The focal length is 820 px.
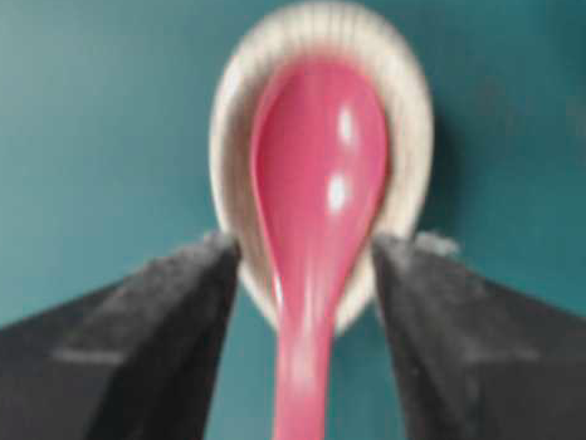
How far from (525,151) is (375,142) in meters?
0.053

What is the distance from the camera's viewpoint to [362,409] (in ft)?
0.817

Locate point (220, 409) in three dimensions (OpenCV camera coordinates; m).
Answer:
(-0.022, 0.058, 0.249)

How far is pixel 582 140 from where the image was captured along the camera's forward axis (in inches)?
9.94

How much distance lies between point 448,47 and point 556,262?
75 mm

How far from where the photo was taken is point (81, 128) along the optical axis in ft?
0.826

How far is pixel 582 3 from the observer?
0.253 metres

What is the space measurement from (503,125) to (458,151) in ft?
0.054

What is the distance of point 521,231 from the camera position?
0.252 metres

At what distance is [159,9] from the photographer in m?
0.252

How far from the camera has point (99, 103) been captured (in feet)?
0.826

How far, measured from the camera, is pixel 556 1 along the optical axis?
25.3 cm

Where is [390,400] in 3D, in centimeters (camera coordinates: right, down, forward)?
(3.0, 5.5, 24.9)

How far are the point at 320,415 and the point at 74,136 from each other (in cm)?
11.2

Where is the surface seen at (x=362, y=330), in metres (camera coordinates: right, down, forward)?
(0.021, 0.034, 0.251)

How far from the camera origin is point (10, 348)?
0.093 metres

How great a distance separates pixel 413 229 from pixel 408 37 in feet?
0.195

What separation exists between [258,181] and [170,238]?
37mm
